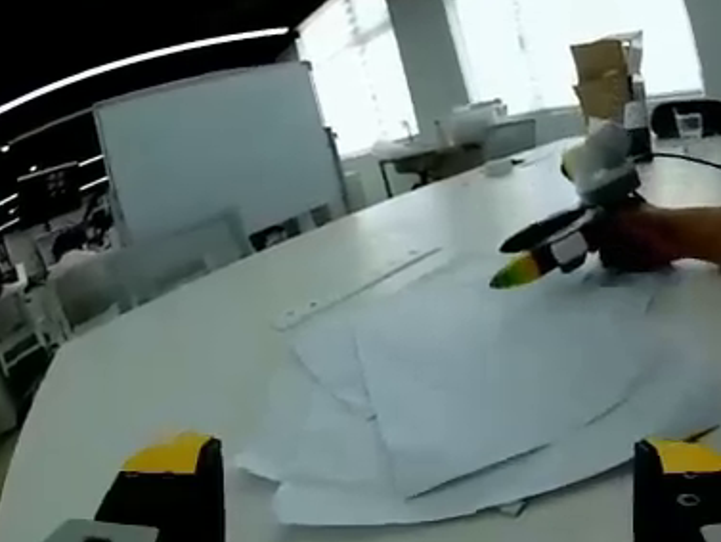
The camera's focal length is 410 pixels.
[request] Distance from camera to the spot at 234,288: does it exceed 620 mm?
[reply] yes
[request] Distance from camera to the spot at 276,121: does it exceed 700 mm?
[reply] yes
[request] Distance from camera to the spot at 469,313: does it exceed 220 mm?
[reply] yes
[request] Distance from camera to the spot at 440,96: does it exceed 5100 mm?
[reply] no
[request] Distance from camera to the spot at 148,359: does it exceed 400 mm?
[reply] yes
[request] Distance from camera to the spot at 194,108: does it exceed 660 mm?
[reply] yes
